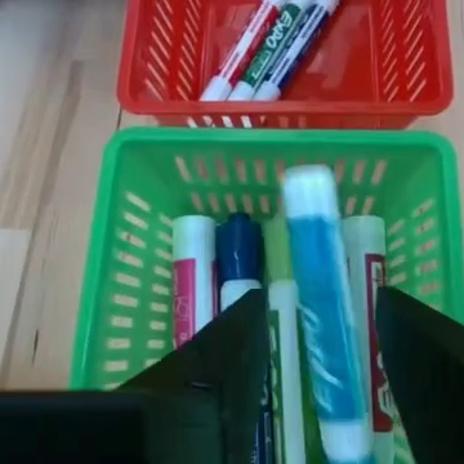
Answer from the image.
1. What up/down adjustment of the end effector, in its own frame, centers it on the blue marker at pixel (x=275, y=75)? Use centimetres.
up by 5.9
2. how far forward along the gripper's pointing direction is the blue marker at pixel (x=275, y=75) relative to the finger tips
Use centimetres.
11.1
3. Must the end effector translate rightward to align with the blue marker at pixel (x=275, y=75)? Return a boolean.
False
